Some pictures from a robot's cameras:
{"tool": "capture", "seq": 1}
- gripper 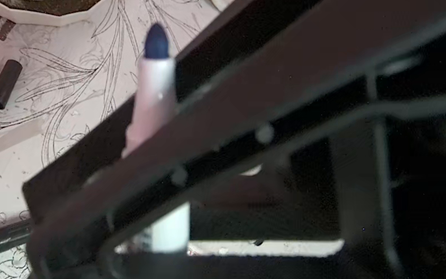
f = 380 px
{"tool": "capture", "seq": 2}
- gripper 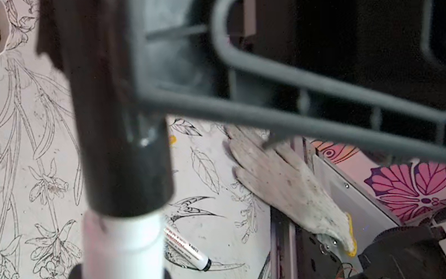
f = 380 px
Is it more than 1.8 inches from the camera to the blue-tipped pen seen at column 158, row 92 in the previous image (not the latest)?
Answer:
yes
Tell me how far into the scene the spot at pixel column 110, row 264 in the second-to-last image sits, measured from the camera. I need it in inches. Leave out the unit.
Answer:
2.8
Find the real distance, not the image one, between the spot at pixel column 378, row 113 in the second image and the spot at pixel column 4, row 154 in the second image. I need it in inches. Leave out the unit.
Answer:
12.0
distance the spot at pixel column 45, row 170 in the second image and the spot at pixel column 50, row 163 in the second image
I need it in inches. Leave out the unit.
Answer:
0.4
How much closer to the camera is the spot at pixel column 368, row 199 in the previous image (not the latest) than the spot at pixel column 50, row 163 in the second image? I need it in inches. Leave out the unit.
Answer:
9.8
